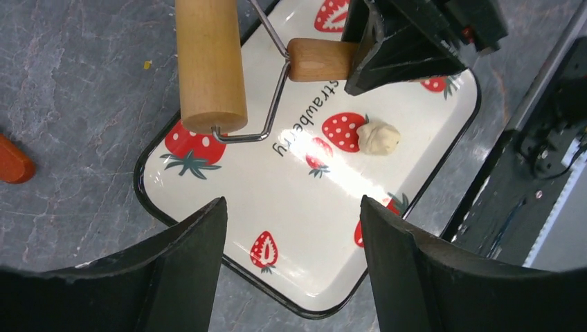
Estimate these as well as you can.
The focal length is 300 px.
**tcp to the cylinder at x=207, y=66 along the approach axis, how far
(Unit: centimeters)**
7.2 cm along the approach axis.

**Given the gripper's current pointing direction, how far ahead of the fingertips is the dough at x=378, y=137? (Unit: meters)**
Estimated 0.147 m.

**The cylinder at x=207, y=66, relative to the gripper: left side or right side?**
I'd say left.

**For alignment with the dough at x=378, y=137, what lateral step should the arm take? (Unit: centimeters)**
8.8 cm to the right or so.

